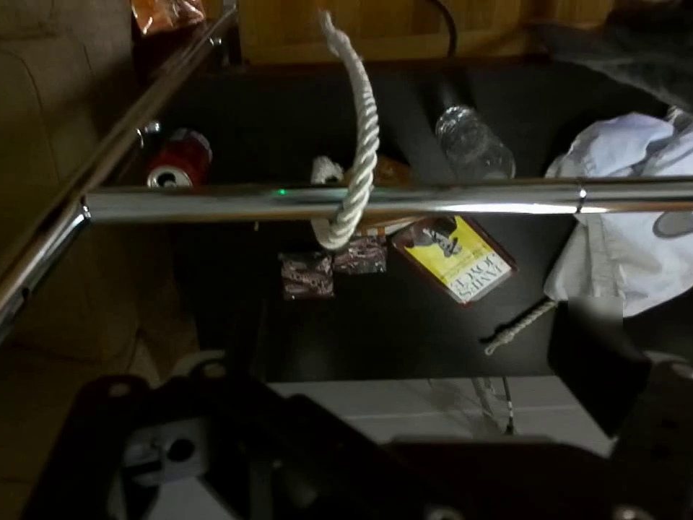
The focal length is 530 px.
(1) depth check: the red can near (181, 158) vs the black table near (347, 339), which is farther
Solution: The black table.
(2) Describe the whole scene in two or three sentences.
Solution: A shiny metal rail with a white twisted rope draped over it crosses above a dark surface. On the surface are a red can, a clear bottle or glass, two small dark packets, a yellow and white item printed with text, and a pale cloth. Dark parts of the gripper fill the bottom of the view.
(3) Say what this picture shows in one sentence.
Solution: A robot's camera looks down at a white rope hanging over a metal rail, with assorted items scattered on a black surface below.
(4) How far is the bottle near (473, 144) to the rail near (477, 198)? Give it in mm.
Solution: Approx. 331 mm.
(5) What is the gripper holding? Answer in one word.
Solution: Nothing
